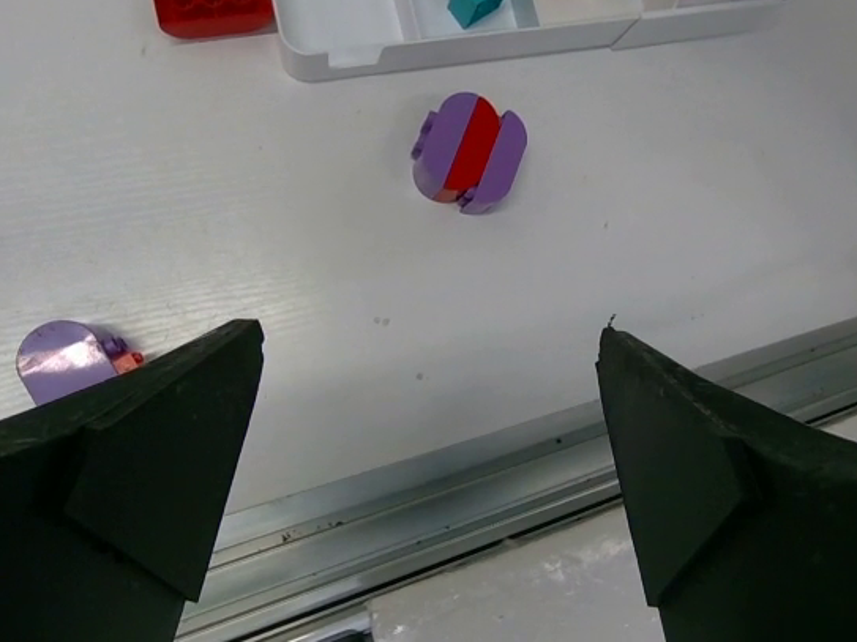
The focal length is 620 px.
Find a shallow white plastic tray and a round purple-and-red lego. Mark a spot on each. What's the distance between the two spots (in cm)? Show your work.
Shallow white plastic tray: at (422, 48), depth ≈ 37.3 cm
Round purple-and-red lego: at (471, 150), depth ≈ 36.9 cm
Difference in the image plane ≈ 7.0 cm
Depth difference = 37.3 − 36.9 = 0.4 cm
Total distance = √(difference in the image plane² + depth difference²) = √(7.0² + 0.4²) = 7.0 cm
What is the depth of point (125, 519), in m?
0.09
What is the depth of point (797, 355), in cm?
45.3
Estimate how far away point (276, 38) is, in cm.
38.0
